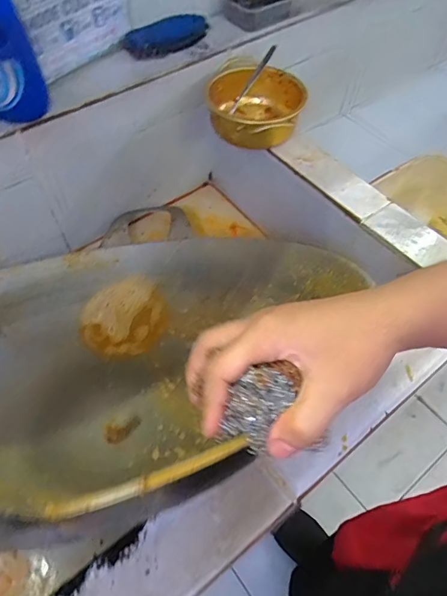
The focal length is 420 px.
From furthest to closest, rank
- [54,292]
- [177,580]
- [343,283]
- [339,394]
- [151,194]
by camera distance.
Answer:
1. [151,194]
2. [54,292]
3. [343,283]
4. [177,580]
5. [339,394]

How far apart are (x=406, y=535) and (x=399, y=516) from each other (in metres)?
0.07

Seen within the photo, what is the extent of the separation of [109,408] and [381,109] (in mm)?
1031

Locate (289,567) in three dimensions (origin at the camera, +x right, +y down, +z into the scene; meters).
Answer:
(0.178, 0.724, 1.136)

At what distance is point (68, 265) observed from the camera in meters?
0.78

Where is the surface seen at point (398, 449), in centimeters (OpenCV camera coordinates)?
(53.0, 45.9, 128.5)

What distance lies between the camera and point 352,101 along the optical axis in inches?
43.52

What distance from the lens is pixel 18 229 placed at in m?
0.72

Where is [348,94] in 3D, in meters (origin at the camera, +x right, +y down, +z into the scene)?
(0.319, -0.520, 1.081)

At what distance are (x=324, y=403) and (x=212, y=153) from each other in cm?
79.2

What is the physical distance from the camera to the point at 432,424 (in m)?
1.37

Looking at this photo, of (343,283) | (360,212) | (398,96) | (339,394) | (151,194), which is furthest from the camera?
(398,96)

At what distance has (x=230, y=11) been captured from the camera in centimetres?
75.3

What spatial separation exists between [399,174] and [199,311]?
472 mm

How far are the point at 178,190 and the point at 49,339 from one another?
1.469 ft

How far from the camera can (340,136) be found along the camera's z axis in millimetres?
1179

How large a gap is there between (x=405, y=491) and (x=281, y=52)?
121.0 cm

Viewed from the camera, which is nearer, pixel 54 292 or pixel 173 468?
pixel 173 468

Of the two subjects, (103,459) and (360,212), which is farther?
(360,212)

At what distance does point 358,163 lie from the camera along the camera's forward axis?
1240mm

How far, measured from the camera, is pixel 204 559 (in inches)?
16.45

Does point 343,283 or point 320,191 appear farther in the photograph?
point 320,191

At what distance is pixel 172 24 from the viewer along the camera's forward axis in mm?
709
